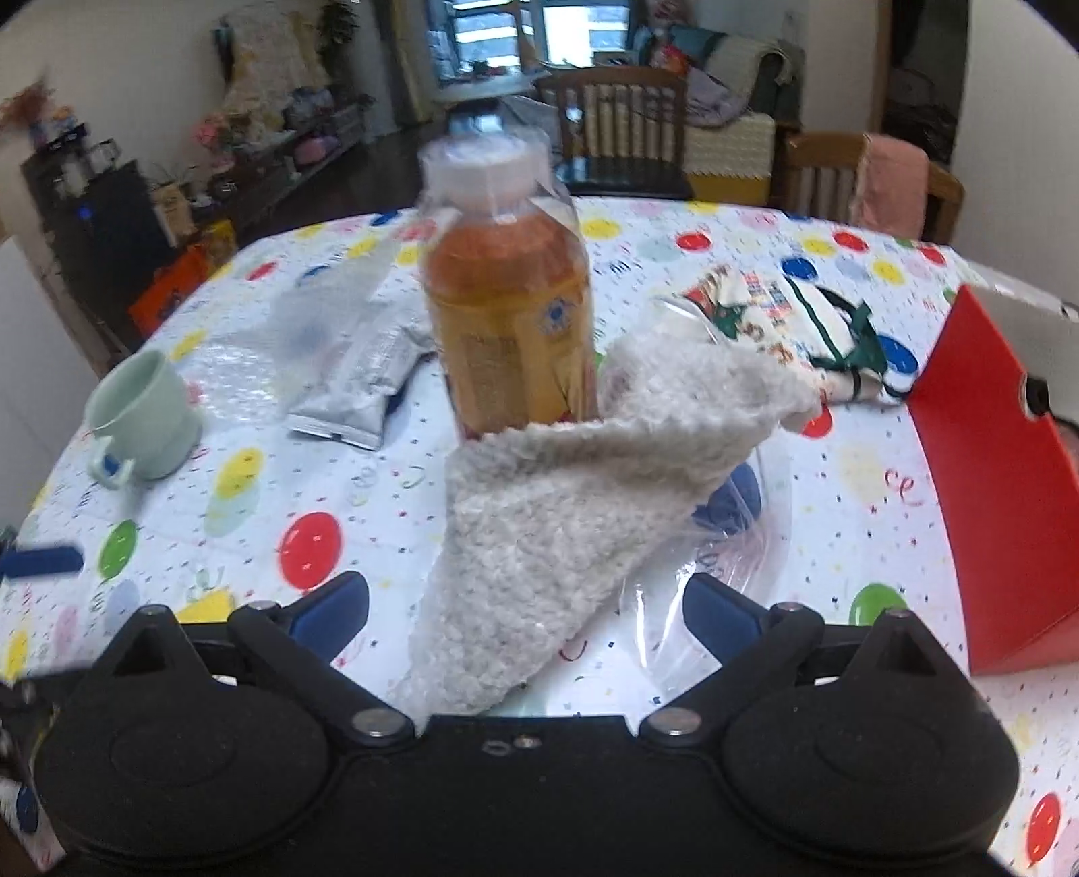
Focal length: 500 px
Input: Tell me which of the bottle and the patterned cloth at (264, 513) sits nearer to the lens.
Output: bottle
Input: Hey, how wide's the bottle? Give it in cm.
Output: 5.9
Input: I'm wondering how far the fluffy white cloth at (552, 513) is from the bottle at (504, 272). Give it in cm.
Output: 9.4
